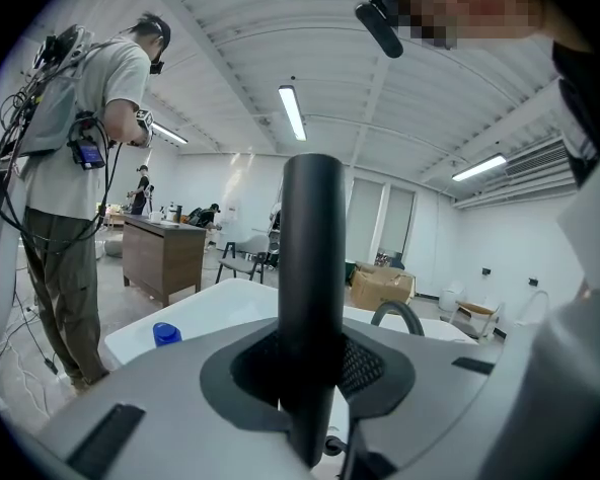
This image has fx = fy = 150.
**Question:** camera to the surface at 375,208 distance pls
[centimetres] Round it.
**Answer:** Approx. 362 centimetres.

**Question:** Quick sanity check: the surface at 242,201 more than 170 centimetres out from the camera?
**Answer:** Yes.

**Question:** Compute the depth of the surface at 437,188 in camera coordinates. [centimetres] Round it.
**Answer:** Approx. 295 centimetres.

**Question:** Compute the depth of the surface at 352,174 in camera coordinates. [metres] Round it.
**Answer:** Approx. 3.60 metres.

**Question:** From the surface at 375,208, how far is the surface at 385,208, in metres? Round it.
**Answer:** Approx. 0.25 metres.

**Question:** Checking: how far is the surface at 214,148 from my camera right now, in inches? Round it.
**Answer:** Approx. 149 inches.

